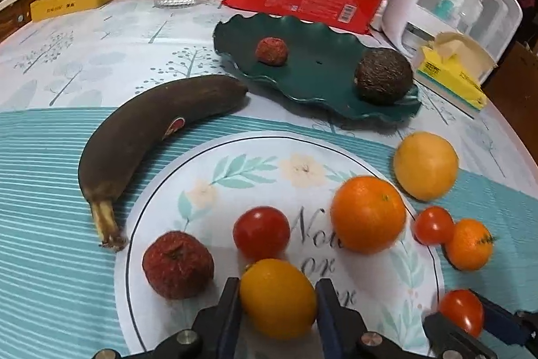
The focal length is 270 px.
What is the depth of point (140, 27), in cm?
27.0
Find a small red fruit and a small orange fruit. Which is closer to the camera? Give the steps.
Small red fruit: at (178, 267), depth ≈ 10.4 cm
Small orange fruit: at (366, 206), depth ≈ 13.6 cm
Comparison: 10.4 < 13.6
Closer to the camera: small red fruit
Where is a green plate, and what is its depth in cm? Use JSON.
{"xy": [317, 74], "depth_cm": 26.0}
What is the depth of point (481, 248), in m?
0.148
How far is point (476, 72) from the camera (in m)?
0.330
